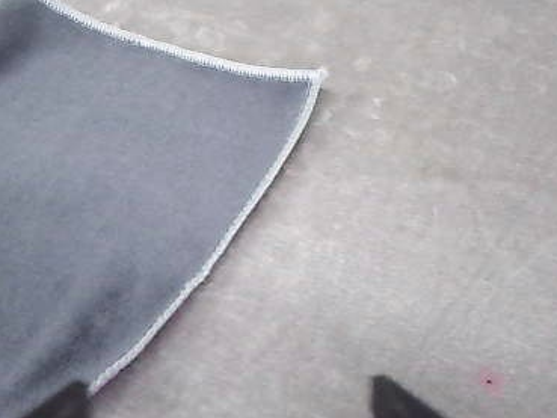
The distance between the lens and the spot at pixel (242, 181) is 14 inches.
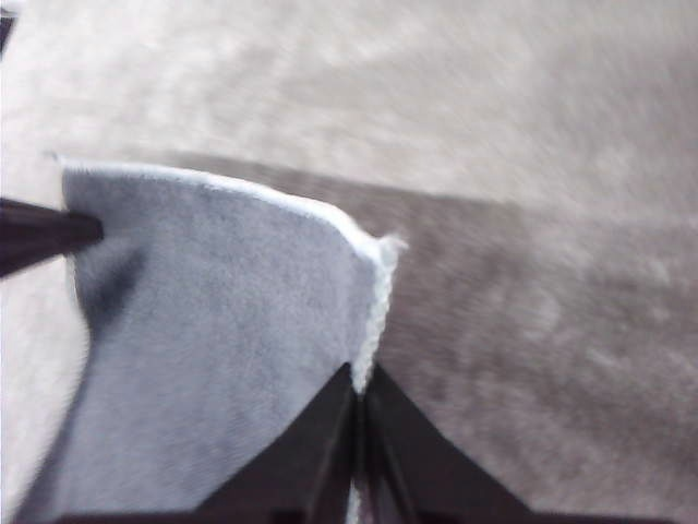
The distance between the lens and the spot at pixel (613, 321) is 5 inches.
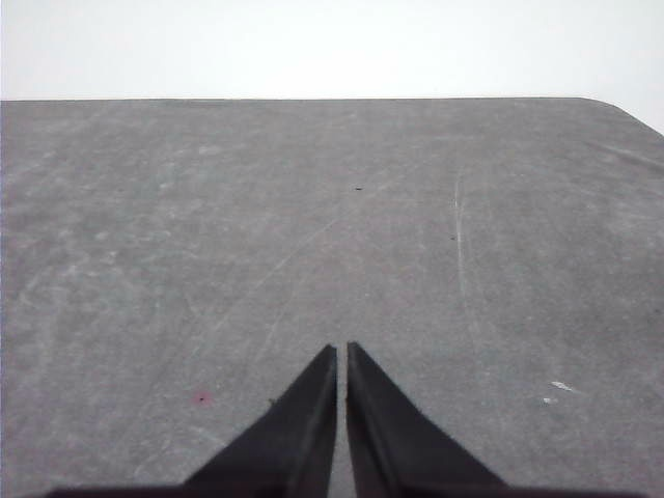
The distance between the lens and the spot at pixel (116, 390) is 10 inches.
